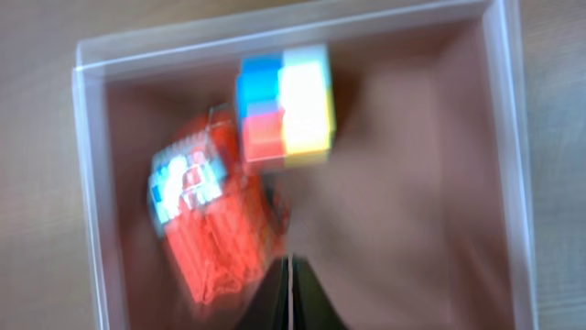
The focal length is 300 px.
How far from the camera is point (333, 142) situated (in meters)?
0.21

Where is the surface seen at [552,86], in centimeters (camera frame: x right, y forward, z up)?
(17.0, 19.3, 5.2)

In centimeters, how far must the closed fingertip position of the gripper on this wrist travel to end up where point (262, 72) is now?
11.5

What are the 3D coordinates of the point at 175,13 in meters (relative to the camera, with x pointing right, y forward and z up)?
(-0.093, 0.233, 0.120)

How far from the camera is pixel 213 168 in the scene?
0.512ft

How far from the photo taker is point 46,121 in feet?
0.83

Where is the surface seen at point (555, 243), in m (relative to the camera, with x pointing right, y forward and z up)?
(0.173, 0.194, -0.051)

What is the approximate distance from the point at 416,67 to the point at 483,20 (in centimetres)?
4.8

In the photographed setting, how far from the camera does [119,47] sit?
24.1 centimetres

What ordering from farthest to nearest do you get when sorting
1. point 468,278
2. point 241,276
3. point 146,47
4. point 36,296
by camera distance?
point 36,296 > point 146,47 > point 468,278 > point 241,276

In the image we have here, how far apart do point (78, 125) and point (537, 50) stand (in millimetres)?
349

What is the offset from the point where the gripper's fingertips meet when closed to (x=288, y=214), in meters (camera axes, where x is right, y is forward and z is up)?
(-0.002, 0.125, -0.003)

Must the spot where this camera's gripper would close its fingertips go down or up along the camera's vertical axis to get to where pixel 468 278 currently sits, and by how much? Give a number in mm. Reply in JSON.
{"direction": "down", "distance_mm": 41}

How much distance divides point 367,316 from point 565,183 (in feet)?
0.52

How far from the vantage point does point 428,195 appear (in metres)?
0.20

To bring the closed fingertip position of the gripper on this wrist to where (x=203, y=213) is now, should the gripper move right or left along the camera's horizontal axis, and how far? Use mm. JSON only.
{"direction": "left", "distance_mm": 46}

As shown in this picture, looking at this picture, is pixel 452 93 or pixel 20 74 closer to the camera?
pixel 452 93

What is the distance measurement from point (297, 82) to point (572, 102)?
0.18 meters

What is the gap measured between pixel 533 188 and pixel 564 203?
0.069ft

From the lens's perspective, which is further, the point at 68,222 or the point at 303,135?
the point at 68,222

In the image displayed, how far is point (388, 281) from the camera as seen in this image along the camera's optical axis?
0.21 meters

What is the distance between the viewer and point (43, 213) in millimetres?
255

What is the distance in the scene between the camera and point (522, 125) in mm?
196

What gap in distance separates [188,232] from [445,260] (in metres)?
0.17

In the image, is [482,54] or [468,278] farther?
[468,278]

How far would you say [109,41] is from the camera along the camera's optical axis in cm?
24.2

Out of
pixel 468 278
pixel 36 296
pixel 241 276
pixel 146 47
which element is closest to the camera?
pixel 241 276
